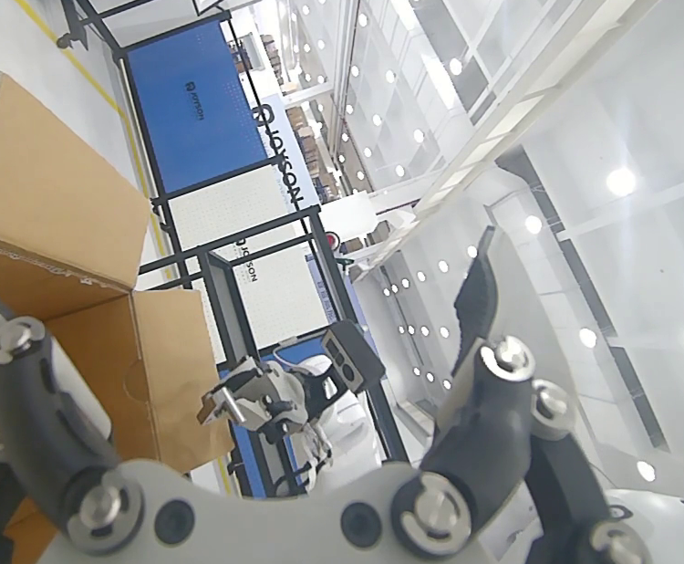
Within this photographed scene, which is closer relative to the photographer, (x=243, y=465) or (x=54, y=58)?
(x=54, y=58)

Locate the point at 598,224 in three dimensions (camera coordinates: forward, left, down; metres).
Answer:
(5.126, -2.794, -0.635)

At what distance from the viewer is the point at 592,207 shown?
17.004ft

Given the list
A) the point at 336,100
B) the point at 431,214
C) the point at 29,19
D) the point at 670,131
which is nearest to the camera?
the point at 29,19

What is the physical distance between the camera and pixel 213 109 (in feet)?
10.761

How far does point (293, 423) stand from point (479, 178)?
636.3 centimetres

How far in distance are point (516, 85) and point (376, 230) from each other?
254.1 cm

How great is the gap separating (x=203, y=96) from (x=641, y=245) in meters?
4.524

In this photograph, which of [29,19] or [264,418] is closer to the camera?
[264,418]

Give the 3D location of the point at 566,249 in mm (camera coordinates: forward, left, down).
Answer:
(5737, -2727, -411)

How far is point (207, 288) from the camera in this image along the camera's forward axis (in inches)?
45.74

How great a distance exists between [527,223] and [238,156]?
4137 mm

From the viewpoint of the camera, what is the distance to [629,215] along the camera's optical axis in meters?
4.783

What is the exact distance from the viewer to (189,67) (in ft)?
10.778

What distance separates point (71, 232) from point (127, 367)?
0.211 metres

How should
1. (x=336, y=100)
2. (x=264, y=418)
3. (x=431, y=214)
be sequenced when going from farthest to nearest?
1. (x=431, y=214)
2. (x=336, y=100)
3. (x=264, y=418)

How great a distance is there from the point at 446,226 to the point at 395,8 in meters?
3.002

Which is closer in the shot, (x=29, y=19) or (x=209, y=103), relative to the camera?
(x=29, y=19)

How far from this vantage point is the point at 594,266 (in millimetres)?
5390

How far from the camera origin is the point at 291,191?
11.076 feet

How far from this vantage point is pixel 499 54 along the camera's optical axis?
15.870 feet

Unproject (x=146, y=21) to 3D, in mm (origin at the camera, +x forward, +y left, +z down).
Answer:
(3080, 1566, -2103)

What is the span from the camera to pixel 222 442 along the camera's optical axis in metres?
0.624
